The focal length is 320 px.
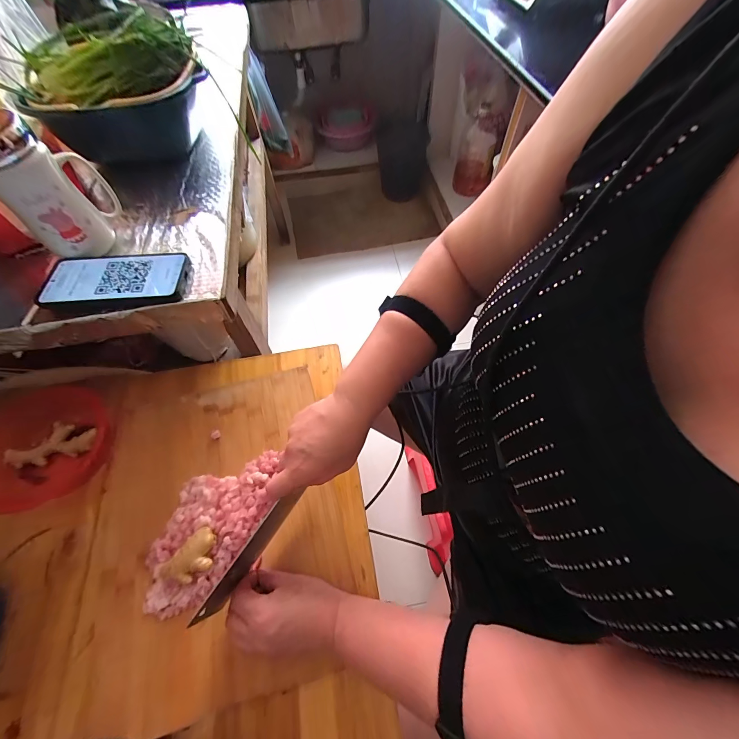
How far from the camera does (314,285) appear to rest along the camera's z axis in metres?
1.431

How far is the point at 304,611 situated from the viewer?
33.0 centimetres

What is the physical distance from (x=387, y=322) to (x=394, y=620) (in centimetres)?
29.1

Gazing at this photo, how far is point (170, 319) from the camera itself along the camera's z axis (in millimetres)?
408

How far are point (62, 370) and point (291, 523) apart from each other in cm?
48.4

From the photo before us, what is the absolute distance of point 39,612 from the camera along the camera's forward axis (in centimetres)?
40.9

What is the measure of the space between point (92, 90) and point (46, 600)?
71.8cm

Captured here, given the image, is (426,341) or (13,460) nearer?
(426,341)

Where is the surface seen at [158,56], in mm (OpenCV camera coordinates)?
(-313, -464, 478)

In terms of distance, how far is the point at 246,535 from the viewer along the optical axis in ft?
1.312

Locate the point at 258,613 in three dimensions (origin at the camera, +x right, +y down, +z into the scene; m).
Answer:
(-0.112, 0.246, 0.326)

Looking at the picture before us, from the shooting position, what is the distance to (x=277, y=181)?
181.5 centimetres

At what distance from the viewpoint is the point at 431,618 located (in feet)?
0.984

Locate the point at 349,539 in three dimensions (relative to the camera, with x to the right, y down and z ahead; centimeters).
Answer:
(-2.7, 22.7, 43.0)

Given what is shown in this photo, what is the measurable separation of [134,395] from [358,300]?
3.951 ft

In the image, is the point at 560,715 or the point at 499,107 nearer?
the point at 560,715

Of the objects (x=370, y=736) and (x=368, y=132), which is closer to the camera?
(x=370, y=736)

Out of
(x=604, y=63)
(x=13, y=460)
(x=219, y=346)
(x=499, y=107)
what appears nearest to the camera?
(x=604, y=63)

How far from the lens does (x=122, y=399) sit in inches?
20.12

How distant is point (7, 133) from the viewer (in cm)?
32.6

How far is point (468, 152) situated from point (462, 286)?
1554 millimetres

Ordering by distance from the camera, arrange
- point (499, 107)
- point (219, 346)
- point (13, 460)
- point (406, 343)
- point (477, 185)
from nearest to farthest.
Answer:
point (406, 343) < point (13, 460) < point (219, 346) < point (499, 107) < point (477, 185)

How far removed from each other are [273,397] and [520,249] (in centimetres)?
40.2
